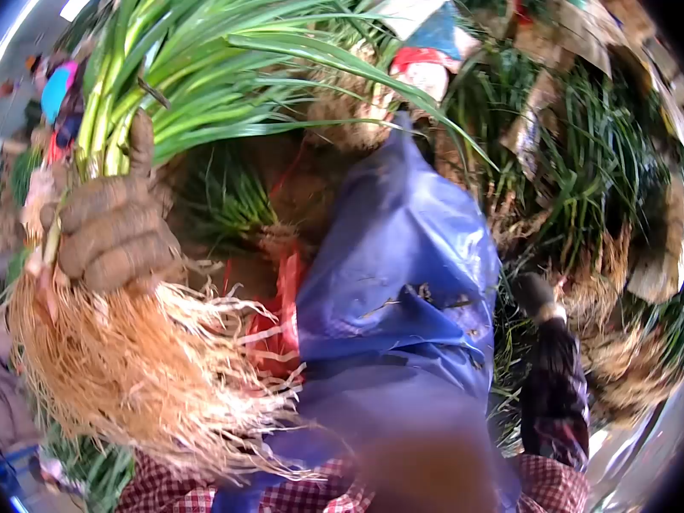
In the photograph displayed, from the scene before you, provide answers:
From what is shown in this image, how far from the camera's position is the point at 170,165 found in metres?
0.836

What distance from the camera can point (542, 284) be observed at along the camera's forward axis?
1.246 ft

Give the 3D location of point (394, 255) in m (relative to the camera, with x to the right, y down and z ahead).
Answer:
(0.060, -0.002, 0.296)

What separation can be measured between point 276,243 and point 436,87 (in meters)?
0.558

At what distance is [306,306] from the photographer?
329 mm

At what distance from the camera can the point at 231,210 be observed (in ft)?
2.405

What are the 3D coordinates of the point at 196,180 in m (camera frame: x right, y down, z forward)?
(-0.481, -0.254, 0.750)

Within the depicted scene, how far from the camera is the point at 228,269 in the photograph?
814 mm

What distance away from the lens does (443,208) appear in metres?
0.290

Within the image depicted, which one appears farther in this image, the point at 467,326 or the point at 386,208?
the point at 467,326

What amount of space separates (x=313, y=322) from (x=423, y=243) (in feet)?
0.561

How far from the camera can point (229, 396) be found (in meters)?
0.120

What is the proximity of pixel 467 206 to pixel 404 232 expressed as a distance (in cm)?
11.8

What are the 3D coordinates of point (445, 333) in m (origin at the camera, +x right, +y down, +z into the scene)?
(0.136, 0.100, 0.314)

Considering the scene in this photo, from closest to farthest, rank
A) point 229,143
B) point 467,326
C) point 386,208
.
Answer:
point 386,208, point 467,326, point 229,143

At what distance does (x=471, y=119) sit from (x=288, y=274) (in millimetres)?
503

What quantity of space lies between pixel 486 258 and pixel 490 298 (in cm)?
7.2

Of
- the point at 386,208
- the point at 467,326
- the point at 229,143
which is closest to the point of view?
the point at 386,208

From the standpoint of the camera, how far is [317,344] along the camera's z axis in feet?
1.111

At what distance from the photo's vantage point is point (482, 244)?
0.347 meters

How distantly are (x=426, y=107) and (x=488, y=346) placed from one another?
1.118ft
